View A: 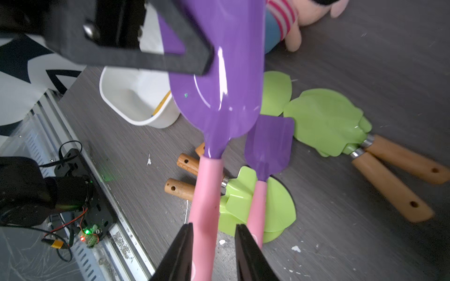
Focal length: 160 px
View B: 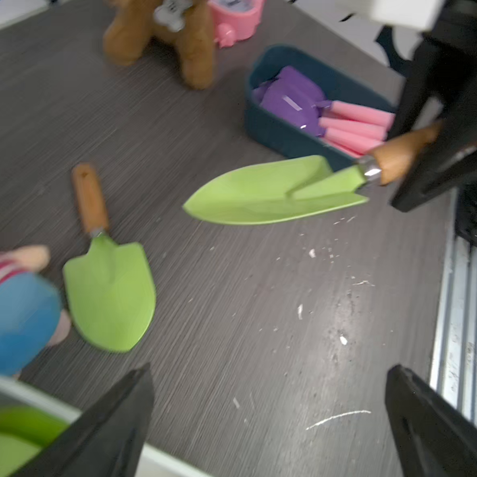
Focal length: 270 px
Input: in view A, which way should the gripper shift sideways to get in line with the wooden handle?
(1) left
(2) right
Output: (2) right
